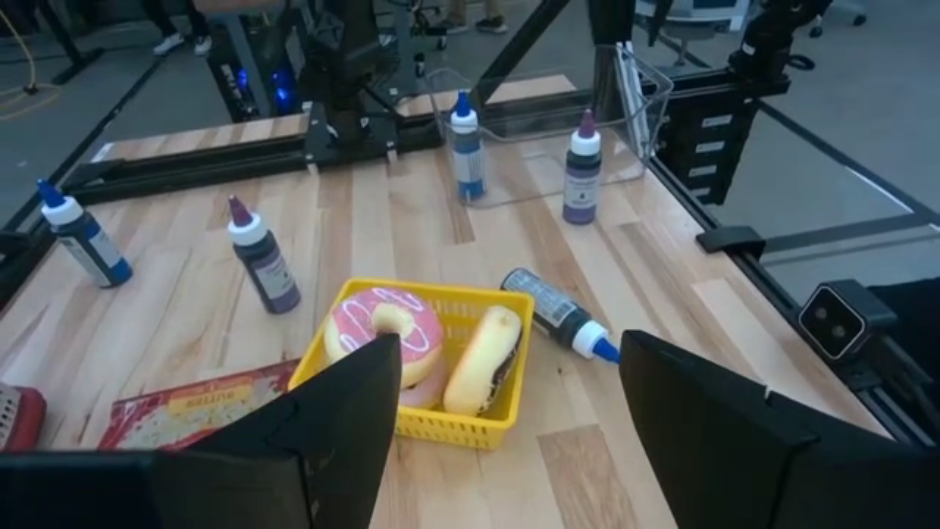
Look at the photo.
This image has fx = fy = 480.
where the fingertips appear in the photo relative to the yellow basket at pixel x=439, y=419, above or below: above
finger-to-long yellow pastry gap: 19.4 centimeters
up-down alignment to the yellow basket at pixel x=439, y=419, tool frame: down by 13.3 centimeters
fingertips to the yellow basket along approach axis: 15.0 centimeters
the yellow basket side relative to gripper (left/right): left
